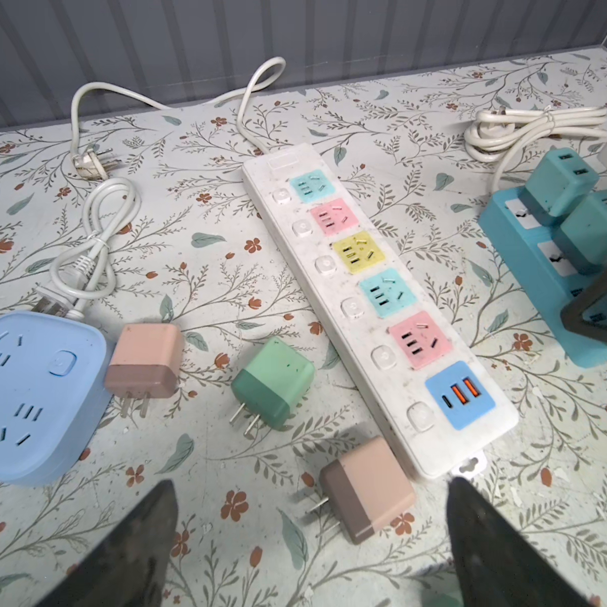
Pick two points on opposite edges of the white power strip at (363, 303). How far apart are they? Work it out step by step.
True size ≈ 29.7 cm
Edge pixels: (259, 157), (471, 455)
Apparent size = √((471 − 259)² + (455 − 157)²) = 366 px
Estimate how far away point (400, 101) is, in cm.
45.0
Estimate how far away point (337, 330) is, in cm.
24.8
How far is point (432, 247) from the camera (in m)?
0.325
